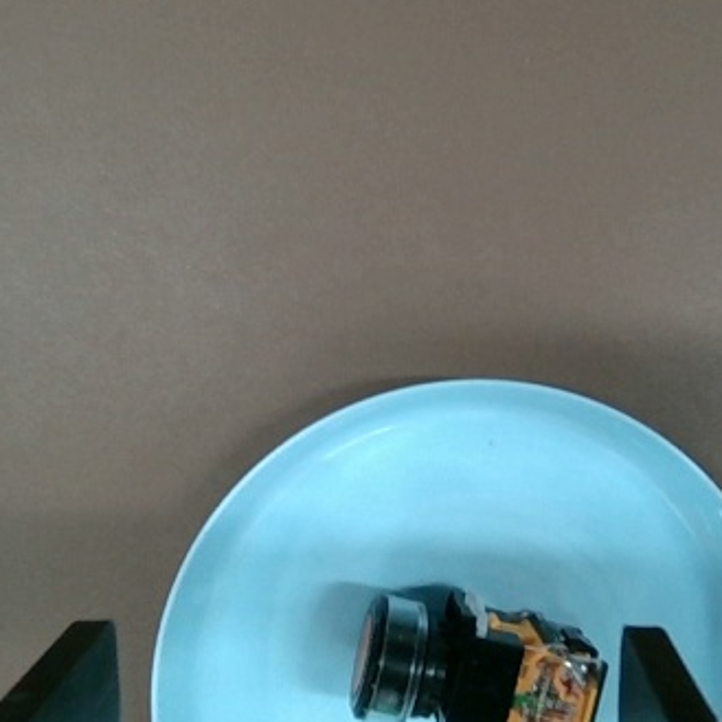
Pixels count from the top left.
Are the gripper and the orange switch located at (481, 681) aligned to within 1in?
no
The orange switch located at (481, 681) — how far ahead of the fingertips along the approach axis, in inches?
The approach-axis offset between the TCP and the orange switch located at (481, 681) is 2.6in.
